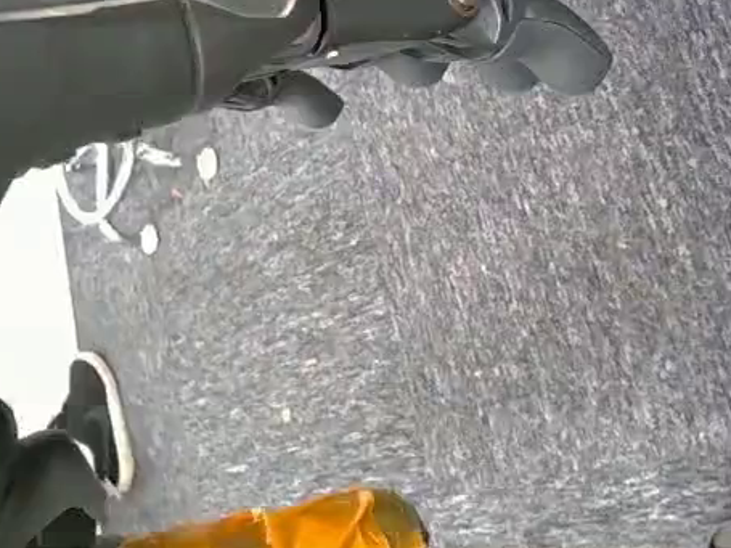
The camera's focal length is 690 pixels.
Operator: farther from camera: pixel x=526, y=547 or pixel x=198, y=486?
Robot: Pixel x=198, y=486
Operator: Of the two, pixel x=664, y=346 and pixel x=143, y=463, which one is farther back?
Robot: Pixel x=143, y=463
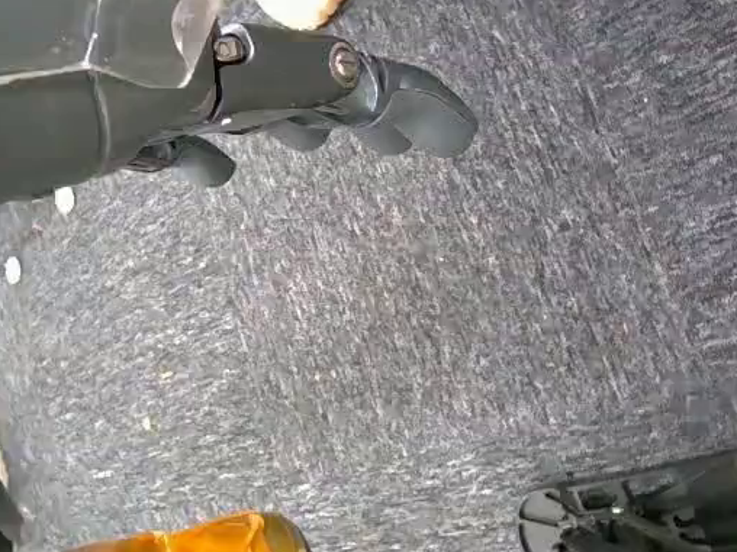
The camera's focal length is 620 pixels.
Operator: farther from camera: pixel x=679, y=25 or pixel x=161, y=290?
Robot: Pixel x=161, y=290
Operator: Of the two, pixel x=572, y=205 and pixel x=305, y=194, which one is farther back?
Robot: Pixel x=305, y=194
